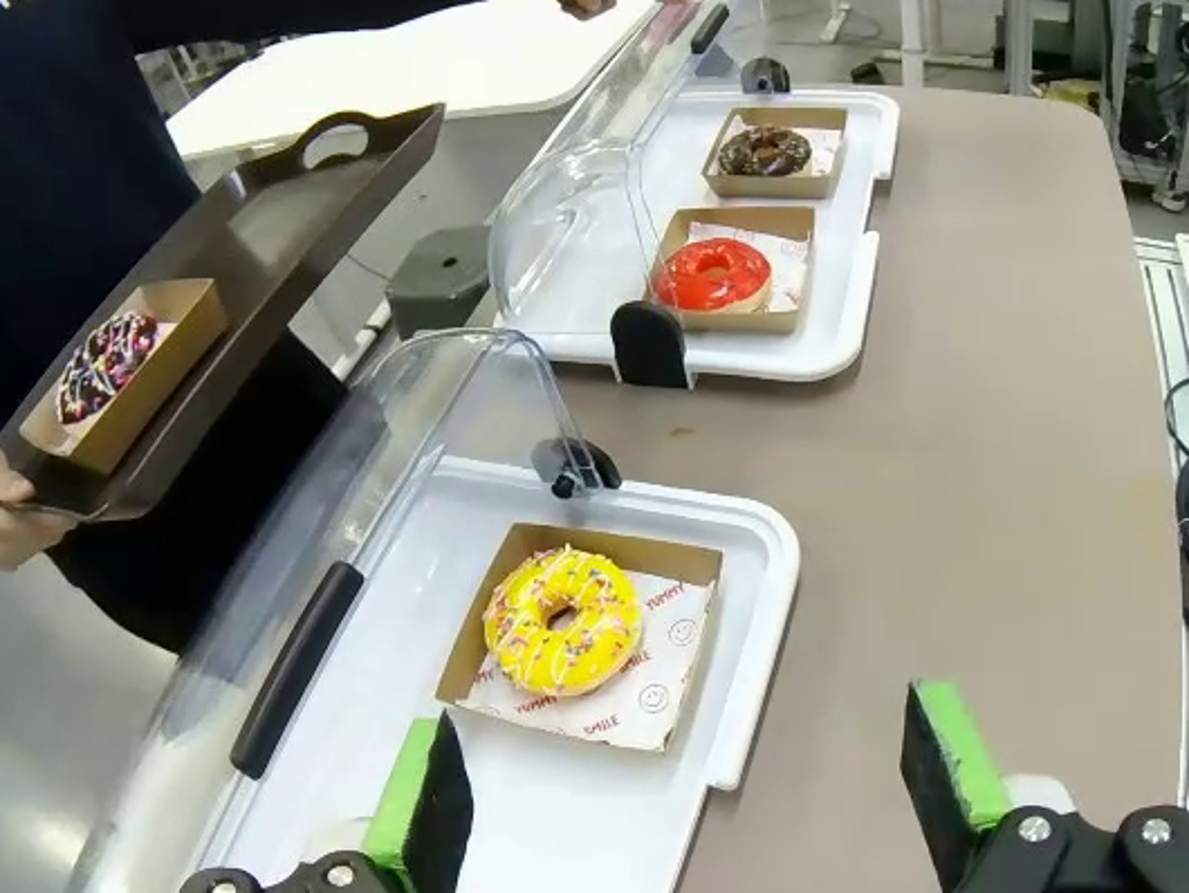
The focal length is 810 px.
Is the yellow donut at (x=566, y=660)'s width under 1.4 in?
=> Nope.
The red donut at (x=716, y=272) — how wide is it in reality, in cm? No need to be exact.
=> 9 cm.
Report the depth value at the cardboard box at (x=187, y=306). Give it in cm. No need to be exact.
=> 44 cm.
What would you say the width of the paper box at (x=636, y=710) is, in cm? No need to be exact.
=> 14 cm.
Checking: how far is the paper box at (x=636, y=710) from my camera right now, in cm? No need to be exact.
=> 45 cm.
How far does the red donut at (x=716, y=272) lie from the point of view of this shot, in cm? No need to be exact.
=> 65 cm.
